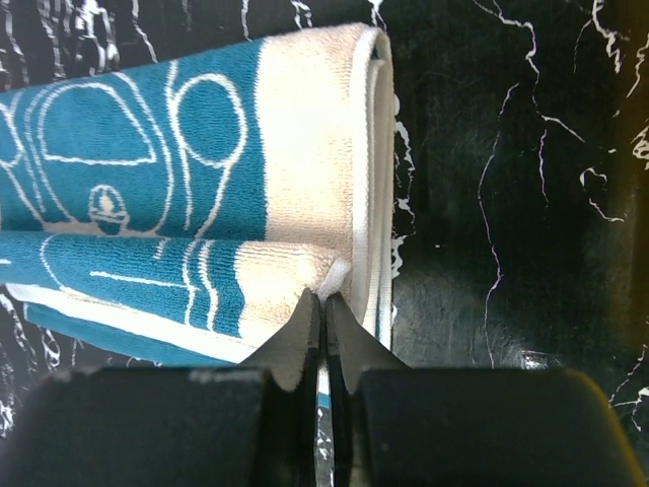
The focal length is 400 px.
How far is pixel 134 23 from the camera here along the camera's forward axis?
0.762ft

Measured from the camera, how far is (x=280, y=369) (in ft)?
0.255

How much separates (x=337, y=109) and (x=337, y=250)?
0.177ft

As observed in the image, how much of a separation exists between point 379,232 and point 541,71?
0.085 metres

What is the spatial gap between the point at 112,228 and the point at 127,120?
7.0cm

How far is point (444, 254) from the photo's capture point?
0.580 ft

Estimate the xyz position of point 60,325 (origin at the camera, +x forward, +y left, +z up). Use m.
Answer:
(0.303, 0.207, -0.060)

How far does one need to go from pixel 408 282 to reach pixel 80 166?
0.689ft

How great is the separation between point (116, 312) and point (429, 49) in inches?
8.90

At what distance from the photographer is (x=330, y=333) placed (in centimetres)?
10.4

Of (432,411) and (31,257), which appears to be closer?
(432,411)

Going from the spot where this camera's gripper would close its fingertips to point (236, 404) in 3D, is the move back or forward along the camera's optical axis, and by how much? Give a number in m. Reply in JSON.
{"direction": "back", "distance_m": 0.117}

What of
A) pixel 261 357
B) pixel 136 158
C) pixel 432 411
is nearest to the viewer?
pixel 432 411

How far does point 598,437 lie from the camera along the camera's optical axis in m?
0.031

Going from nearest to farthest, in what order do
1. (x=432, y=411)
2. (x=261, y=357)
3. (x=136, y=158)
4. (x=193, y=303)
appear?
(x=432, y=411), (x=261, y=357), (x=193, y=303), (x=136, y=158)

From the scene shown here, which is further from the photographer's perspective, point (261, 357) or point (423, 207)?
point (423, 207)

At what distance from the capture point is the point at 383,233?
6.94 inches

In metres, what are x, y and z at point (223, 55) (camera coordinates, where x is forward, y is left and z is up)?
(0.177, 0.047, 0.086)

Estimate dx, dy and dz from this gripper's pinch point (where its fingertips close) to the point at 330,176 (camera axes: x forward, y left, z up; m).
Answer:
(0.009, -0.002, 0.048)

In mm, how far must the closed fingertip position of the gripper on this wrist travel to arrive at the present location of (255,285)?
27

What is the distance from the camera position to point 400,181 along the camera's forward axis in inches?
7.04

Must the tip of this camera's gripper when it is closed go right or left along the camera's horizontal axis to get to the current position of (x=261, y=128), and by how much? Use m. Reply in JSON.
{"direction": "left", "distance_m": 0.027}

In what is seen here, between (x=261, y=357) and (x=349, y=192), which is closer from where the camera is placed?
(x=261, y=357)

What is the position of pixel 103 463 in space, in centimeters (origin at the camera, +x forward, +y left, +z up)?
(3.0, 1.7, -1.6)

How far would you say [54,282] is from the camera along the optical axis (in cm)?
22.0

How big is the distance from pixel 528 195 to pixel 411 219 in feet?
0.160

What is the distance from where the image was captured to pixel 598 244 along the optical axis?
14.9 cm
